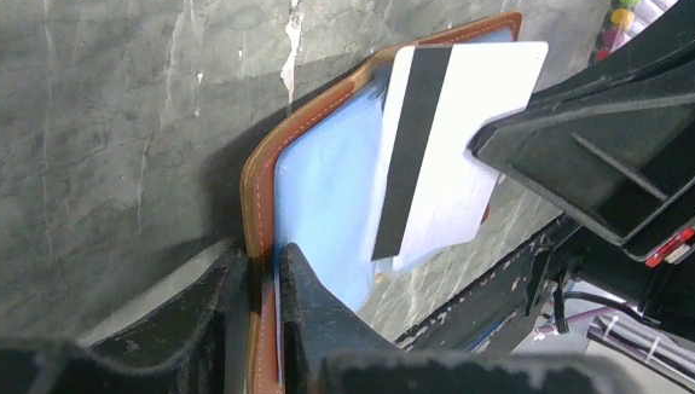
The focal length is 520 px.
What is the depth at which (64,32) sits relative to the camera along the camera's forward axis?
0.099 meters

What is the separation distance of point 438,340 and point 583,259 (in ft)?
0.675

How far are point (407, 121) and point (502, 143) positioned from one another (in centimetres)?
3.6

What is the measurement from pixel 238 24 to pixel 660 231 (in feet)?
0.573

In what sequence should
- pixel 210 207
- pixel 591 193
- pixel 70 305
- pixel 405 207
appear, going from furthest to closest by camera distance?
1. pixel 591 193
2. pixel 405 207
3. pixel 210 207
4. pixel 70 305

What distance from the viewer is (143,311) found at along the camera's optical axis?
0.468 feet

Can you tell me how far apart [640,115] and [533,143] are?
0.041 meters

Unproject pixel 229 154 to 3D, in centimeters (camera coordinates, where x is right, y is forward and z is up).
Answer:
(-3.4, 14.5, 1.2)

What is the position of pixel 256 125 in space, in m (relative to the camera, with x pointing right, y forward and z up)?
(-0.027, 0.150, 0.021)

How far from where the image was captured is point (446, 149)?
0.186 meters

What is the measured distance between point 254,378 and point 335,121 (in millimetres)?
84

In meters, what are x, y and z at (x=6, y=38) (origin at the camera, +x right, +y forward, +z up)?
(-0.065, 0.091, 0.030)

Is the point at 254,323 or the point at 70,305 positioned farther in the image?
the point at 254,323

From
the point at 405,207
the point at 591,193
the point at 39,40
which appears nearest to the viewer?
the point at 39,40

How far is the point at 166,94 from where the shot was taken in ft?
0.402

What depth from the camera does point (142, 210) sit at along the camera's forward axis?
130 mm

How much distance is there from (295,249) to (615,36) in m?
0.286

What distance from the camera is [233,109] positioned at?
14.0 centimetres

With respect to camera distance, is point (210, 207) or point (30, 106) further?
point (210, 207)

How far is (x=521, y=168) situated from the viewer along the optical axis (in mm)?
195

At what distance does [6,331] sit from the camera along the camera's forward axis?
113 millimetres

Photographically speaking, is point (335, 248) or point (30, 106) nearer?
point (30, 106)

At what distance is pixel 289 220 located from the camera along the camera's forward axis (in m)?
0.143
